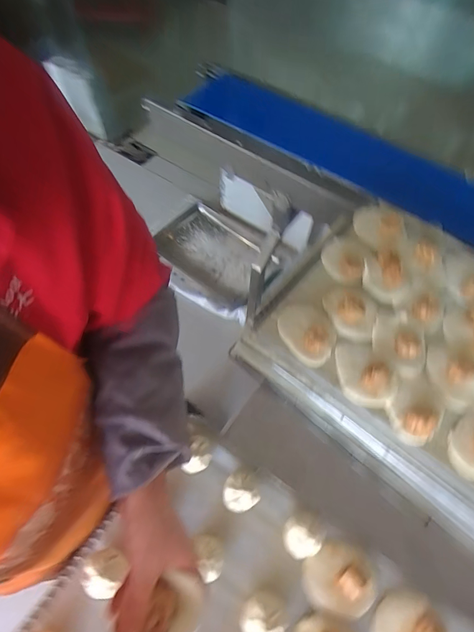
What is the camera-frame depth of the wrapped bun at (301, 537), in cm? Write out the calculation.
Edge pixels: (303, 514), (303, 560)
Real span across the view ≈ 6.5 cm
Span in pixels = 560 - 514 = 46 px
Focal length ≈ 350 px
Depth = focal length × real span / span in pixels = 350 × 6.5 / 46 = 49.5 cm
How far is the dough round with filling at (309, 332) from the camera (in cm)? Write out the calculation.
Edge pixels: (307, 304), (307, 366)
Real span across the view ≈ 10.4 cm
Span in pixels = 366 - 304 = 62 px
Depth = focal length × real span / span in pixels = 350 × 10.4 / 62 = 58.7 cm
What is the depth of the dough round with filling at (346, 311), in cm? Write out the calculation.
Edge pixels: (349, 287), (349, 340)
Real span across the view ≈ 9.3 cm
Span in pixels = 340 - 287 = 53 px
Depth = focal length × real span / span in pixels = 350 × 9.3 / 53 = 61.4 cm
